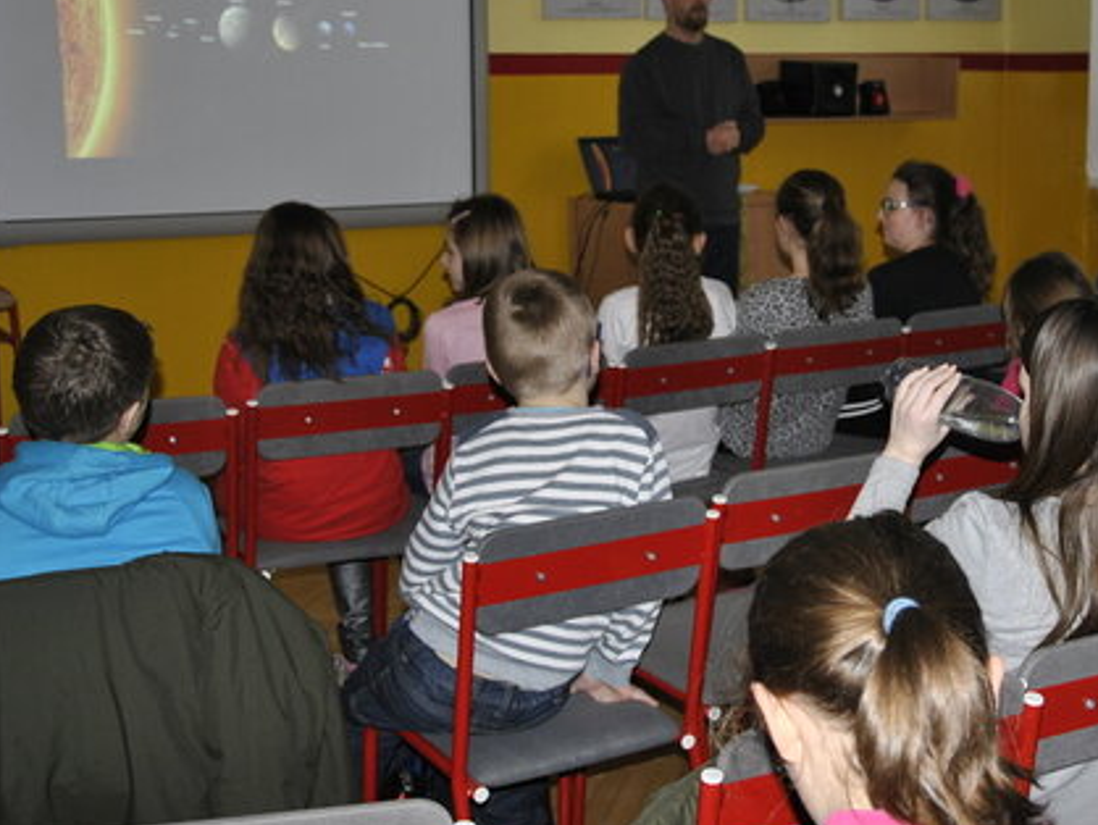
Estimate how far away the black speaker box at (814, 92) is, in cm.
671.5
